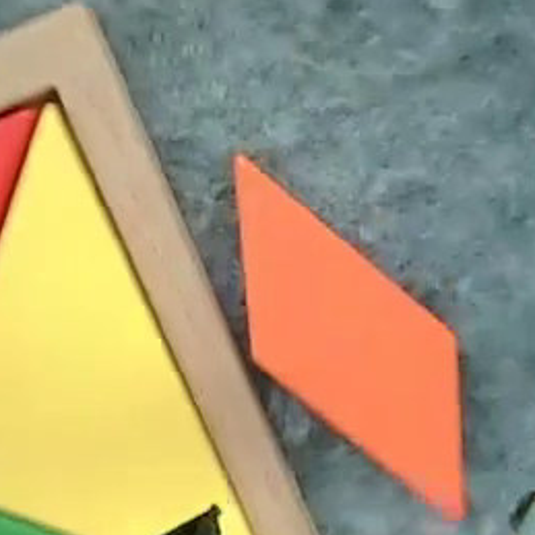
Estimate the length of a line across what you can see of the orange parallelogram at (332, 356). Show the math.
Physical span ~ 2.6 cm
Edges: (298, 398), (395, 282)
Span in the image = sqrt((395 - 298)**2 + (398 - 282)**2) = 151 px
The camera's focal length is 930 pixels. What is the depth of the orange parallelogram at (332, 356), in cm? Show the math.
Distance from the camera = focal length * physical span / span in the image = 930 * 2.6 / 151 = 16.0 cm
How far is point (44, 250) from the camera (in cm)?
15.4
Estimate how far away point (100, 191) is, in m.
0.154
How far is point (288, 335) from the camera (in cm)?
16.1
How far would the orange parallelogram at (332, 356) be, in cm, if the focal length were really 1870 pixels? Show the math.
Distance from the camera = focal length * physical span / span in the image = 1870 * 2.6 / 151 = 32.2 cm
